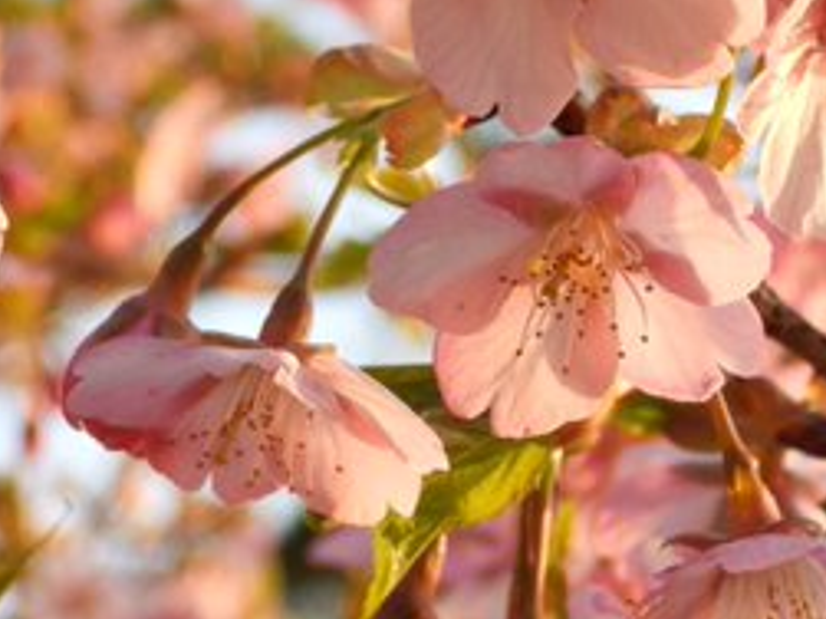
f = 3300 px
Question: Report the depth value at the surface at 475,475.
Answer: 271 millimeters

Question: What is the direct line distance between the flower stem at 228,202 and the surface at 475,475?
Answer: 30 millimeters

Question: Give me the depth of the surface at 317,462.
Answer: 257 millimeters

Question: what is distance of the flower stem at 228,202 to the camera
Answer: 271 millimeters

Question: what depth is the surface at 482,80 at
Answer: 251 millimeters

